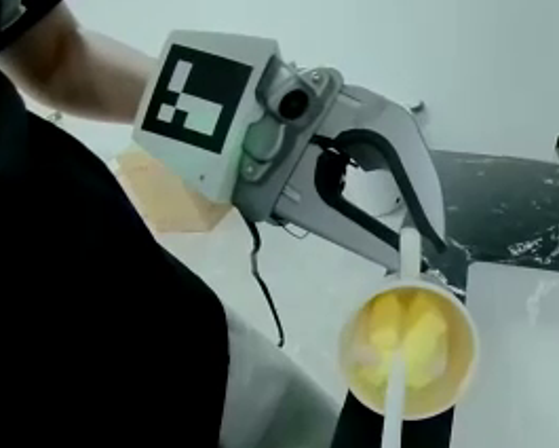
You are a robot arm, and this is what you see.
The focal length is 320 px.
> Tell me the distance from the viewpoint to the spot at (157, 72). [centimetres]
Depth: 19.3 centimetres.
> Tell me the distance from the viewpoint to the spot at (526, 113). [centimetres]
Depth: 154.8 centimetres.
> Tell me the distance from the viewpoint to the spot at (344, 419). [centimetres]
Depth: 21.3 centimetres.
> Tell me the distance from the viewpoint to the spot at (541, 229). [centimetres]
Depth: 31.4 centimetres.
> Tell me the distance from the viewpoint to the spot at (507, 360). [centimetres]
Depth: 24.6 centimetres.
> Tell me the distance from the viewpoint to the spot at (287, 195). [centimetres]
Depth: 20.7 centimetres.
